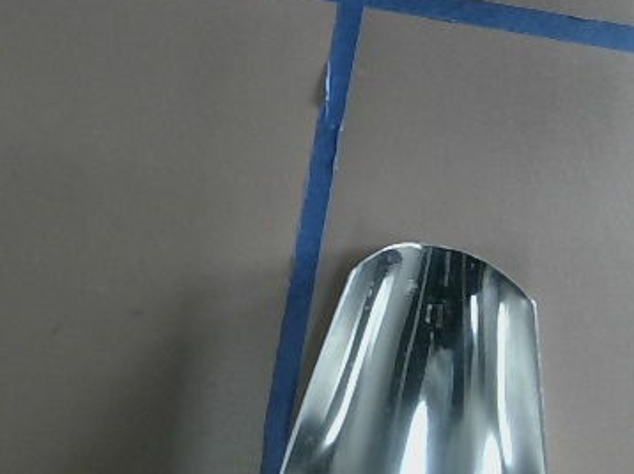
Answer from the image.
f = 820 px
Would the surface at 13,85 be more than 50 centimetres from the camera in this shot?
No.
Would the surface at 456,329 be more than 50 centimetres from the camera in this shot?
No.
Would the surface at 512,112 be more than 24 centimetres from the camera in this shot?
Yes.
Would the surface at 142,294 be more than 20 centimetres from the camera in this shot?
Yes.
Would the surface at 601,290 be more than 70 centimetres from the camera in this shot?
No.
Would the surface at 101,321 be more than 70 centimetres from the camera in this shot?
No.
